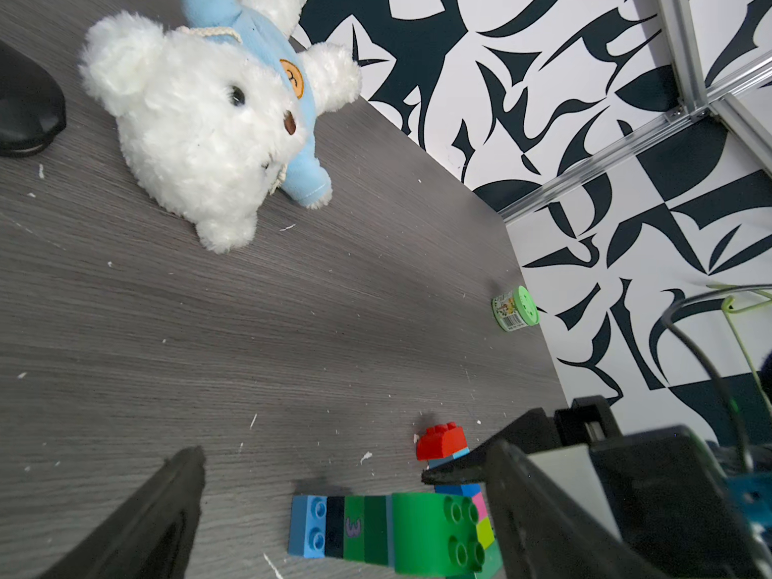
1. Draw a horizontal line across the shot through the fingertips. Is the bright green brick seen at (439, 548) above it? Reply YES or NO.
NO.
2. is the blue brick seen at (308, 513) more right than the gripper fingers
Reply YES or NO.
NO.
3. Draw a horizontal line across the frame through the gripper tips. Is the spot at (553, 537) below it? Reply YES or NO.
YES.
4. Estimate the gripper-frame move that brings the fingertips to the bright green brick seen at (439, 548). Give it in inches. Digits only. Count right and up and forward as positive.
[+1.8, -3.8, +1.1]
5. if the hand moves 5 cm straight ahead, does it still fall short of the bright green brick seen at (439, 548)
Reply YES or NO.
NO.
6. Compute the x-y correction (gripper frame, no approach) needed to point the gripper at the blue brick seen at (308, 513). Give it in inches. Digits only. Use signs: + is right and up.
[-0.9, -5.5]
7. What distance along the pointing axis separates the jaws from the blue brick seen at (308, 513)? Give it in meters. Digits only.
0.069
